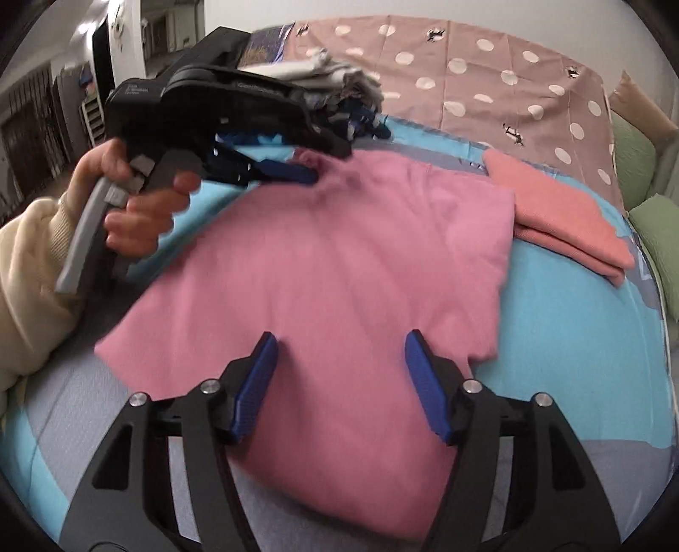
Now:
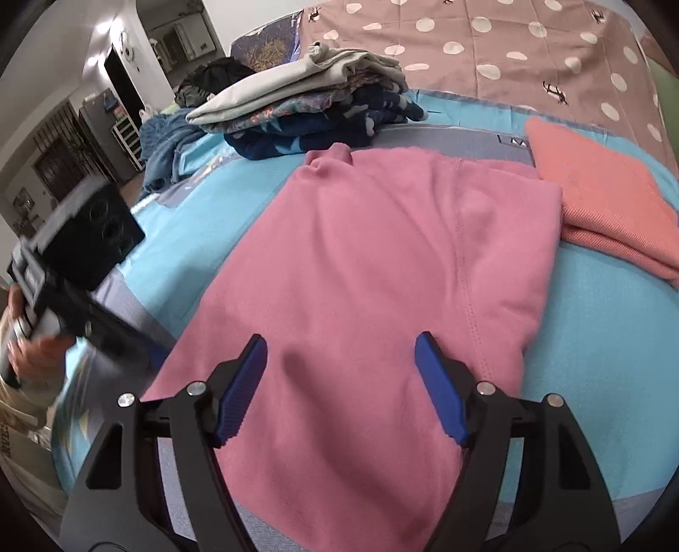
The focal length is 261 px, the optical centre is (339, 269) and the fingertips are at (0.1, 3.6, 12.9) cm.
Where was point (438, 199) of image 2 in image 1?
[413, 191]
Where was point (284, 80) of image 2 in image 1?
[291, 74]
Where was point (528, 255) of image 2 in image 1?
[488, 248]
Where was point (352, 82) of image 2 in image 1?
[342, 91]
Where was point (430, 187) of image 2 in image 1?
[405, 181]
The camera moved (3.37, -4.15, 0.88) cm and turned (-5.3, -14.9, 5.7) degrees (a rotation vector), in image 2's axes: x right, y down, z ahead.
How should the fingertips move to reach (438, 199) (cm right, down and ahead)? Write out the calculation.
In image 1: (413, 191)
Lens distortion: small
Without the rotation = (413, 191) rotated by (5.3, 14.9, -5.7) degrees = (487, 141)
Disparity in y = 141 - 199 = -58 px
Pixels from centre = 141 - 269 = -128 px
Depth = (focal length * move down - pixels from centre * move ahead) / disparity = (261 * (-4.15) - (-128) * 0.88) / (-58) = (-1083.15 - (-112.64)) / (-58) = -970.51 / (-58) = 16.7 cm
Right of the camera ≈ 6.8 cm
Down from the camera ≈ -4.8 cm
Offset = (right, down, depth) - fingertips = (6.8, -4.8, 16.7) - (0.1, 3.6, 12.9) = (6.7, -8.4, 3.8) cm
Between the fingers? no
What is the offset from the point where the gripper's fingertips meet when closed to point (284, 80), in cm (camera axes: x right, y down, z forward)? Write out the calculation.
In image 1: (291, 74)
Lens distortion: too large to triangulate
Depth ≈ 19.7 cm
Right of the camera ≈ -5.3 cm
Down from the camera ≈ -18.0 cm
Offset = (right, down, depth) - fingertips = (-5.3, -18.0, 19.7) - (0.1, 3.6, 12.9) = (-5.4, -21.6, 6.8) cm
Between the fingers? no
